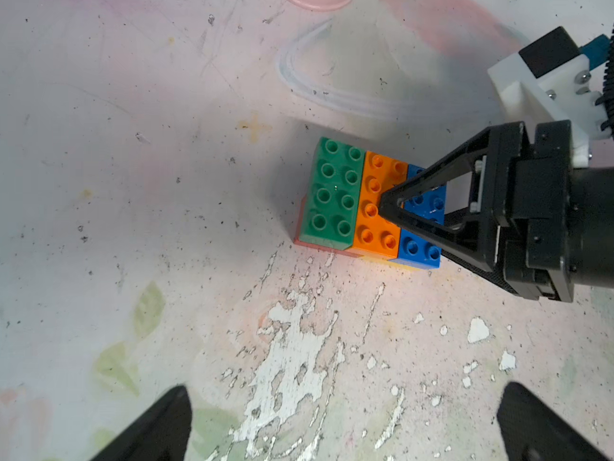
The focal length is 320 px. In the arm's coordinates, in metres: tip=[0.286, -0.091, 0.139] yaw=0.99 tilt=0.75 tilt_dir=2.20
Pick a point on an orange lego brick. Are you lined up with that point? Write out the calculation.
Orange lego brick: pixel (376, 240)
Spot straight below the gripper: (285, 330)
Offset right in the picture ~ 0.044 m
Offset up in the picture ~ 0.052 m
Picture right, in the arm's axes = (cos(yaw), sin(yaw)) = (cos(0.99), sin(0.99)) = (0.549, 0.836)
Picture up, in the arm's axes = (-sin(yaw), cos(yaw)) = (-0.836, 0.549)
Move = offset right * picture right + offset up * picture up = 0.044 * (0.549, 0.836) + 0.052 * (-0.836, 0.549) = (-0.019, 0.065) m
New position = tip + move = (0.286, -0.091) + (-0.019, 0.065) = (0.267, -0.026) m
Distance to move = sqrt((-0.019)**2 + 0.065**2) = 0.068 m
Lined up (within 0.02 m)? 0.068 >= 0.02, so no
